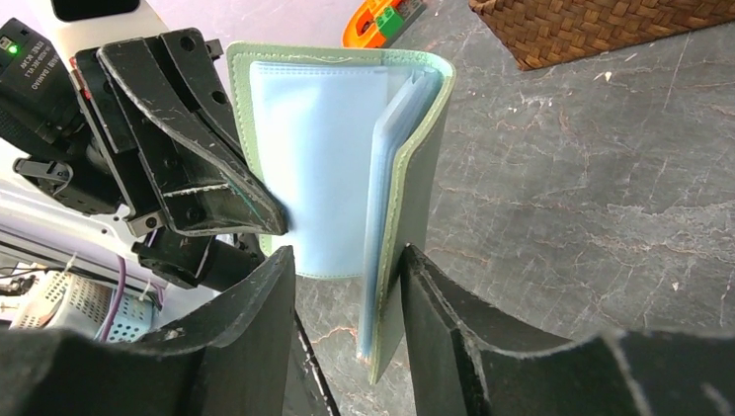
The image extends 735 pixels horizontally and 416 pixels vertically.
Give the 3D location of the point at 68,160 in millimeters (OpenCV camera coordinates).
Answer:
(-212, -34, 294)

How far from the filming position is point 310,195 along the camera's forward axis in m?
0.158

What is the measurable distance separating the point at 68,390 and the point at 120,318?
0.896 meters

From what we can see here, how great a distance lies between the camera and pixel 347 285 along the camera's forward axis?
421 mm

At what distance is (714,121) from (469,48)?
252mm

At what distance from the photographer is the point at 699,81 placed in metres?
0.258

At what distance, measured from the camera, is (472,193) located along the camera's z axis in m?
0.352

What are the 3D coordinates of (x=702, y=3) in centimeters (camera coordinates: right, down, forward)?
(19.6, -11.9, 25.3)

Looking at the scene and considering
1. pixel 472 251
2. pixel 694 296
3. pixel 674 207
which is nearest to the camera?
pixel 694 296

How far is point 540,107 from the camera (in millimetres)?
339

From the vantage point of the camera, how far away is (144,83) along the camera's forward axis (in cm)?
19.5

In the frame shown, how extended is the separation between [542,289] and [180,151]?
0.228 m

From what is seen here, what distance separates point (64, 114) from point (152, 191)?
0.277 feet

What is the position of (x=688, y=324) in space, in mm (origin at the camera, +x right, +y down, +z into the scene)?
(154, 56, 209)

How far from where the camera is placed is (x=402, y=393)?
0.313 metres

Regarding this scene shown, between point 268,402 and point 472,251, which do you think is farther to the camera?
point 472,251

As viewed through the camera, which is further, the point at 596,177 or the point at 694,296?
the point at 596,177

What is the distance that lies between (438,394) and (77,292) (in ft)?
2.856

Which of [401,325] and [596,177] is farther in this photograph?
[596,177]

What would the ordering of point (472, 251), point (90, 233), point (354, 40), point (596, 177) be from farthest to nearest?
point (354, 40), point (90, 233), point (472, 251), point (596, 177)

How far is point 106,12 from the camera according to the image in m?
0.212

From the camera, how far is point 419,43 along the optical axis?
1.745 feet

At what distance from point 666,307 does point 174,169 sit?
26.0cm
